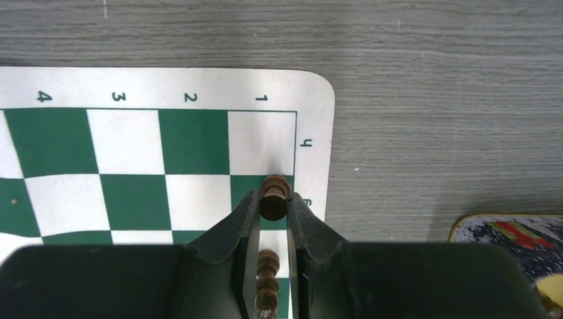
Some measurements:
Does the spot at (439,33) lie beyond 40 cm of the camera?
No
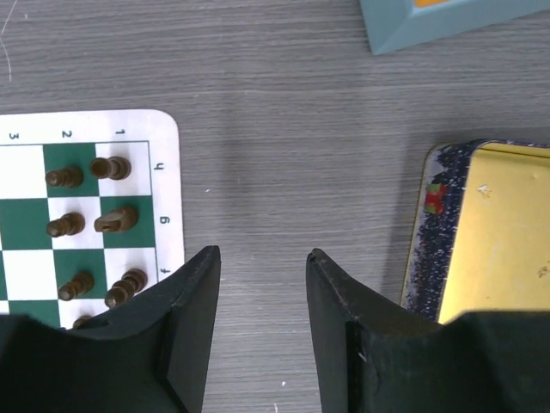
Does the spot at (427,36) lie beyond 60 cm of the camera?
No
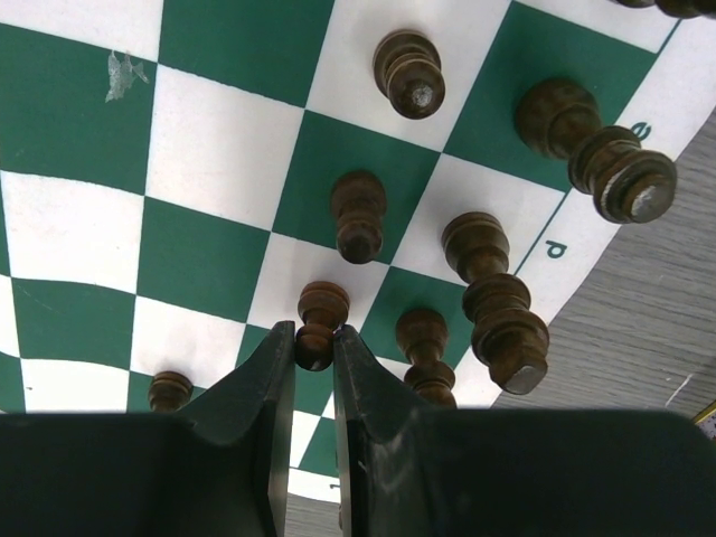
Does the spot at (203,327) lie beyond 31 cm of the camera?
No
